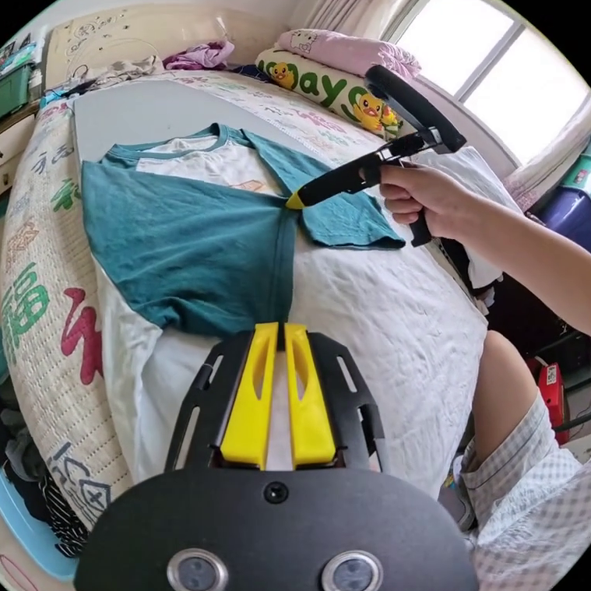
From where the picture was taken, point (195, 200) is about 8.8 inches away.
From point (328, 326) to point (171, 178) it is 10.2 inches.
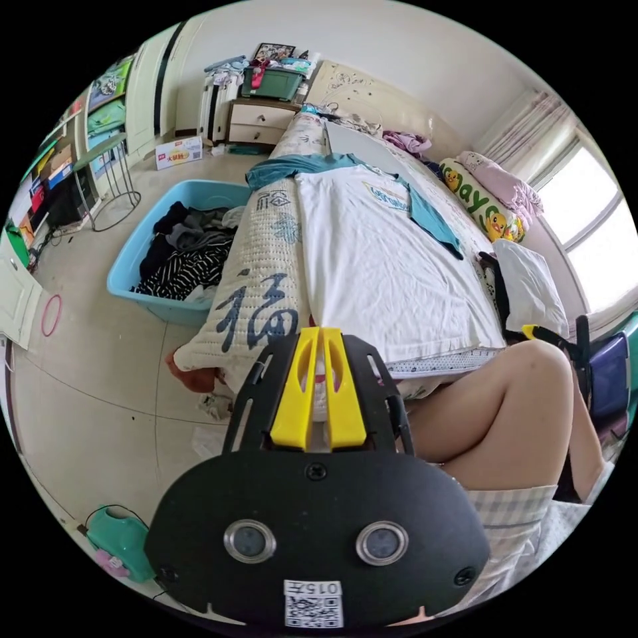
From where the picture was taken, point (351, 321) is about 8.5 inches away.
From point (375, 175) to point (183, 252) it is 25.5 inches.
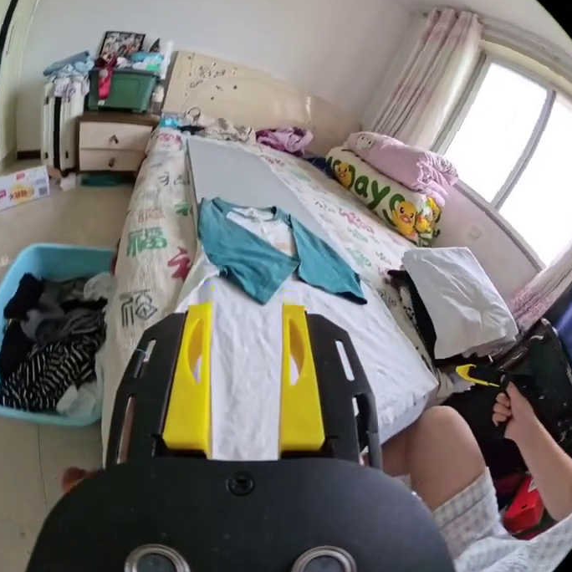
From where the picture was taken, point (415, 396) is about 16.8 inches away.
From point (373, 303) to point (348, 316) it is 5.5 inches.
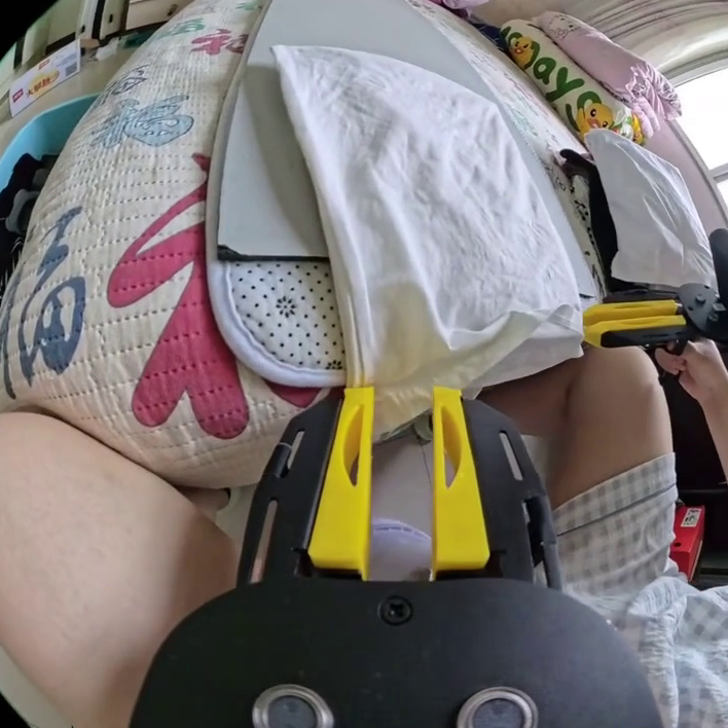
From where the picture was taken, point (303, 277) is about 5.8 inches away.
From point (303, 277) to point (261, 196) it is 2.1 inches.
